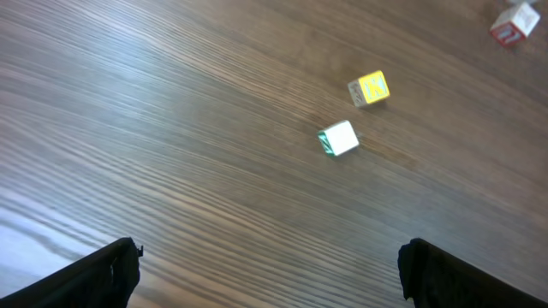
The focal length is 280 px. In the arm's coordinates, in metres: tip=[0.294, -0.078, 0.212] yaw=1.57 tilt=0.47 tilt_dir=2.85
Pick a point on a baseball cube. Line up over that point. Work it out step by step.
Baseball cube: at (337, 137)
Spot straight below the gripper: (244, 182)
Error right in the picture ≈ 0.098 m
Error up in the picture ≈ 0.051 m
Picture right, in the arm's axes = (cos(yaw), sin(yaw)) = (cos(1.57), sin(1.57)) = (0.001, 1.000)
Picture up, in the arm's axes = (-sin(yaw), cos(yaw)) = (-1.000, 0.001)
Move = error right × picture right + error up × picture up = 0.098 × (0.001, 1.000) + 0.051 × (-1.000, 0.001) = (-0.051, 0.098) m
New position = tip + move = (0.294, -0.078) + (-0.051, 0.098) = (0.243, 0.020) m
Length of the move = √((-0.051)² + 0.098²) = 0.110 m
Lined up before moving (within 0.02 m)? 0.110 ≥ 0.02, so no
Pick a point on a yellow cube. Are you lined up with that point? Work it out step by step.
Yellow cube: at (368, 88)
Spot straight below the gripper: (244, 182)
Error right in the picture ≈ 0.134 m
Error up in the picture ≈ 0.105 m
Picture right, in the arm's axes = (cos(yaw), sin(yaw)) = (cos(1.57), sin(1.57)) = (0.001, 1.000)
Picture up, in the arm's axes = (-sin(yaw), cos(yaw)) = (-1.000, 0.001)
Move = error right × picture right + error up × picture up = 0.134 × (0.001, 1.000) + 0.105 × (-1.000, 0.001) = (-0.105, 0.134) m
New position = tip + move = (0.294, -0.078) + (-0.105, 0.134) = (0.189, 0.056) m
Length of the move = √((-0.105)² + 0.134²) = 0.170 m
Lined up (within 0.02 m)? 0.170 ≥ 0.02, so no
